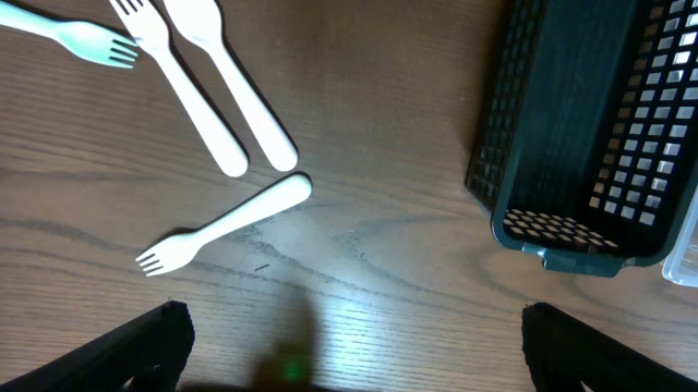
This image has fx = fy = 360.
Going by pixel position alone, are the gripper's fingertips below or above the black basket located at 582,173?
Below.
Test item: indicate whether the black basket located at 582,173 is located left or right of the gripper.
Right.
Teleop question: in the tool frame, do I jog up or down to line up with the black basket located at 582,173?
Down.
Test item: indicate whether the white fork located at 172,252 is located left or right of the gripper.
Left.
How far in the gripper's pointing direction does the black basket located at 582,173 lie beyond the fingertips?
~8.3in.
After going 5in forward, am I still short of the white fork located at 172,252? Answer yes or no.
Yes.
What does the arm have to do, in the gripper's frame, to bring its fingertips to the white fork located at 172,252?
5.8in to the left / 3.8in down / 6.7in forward.
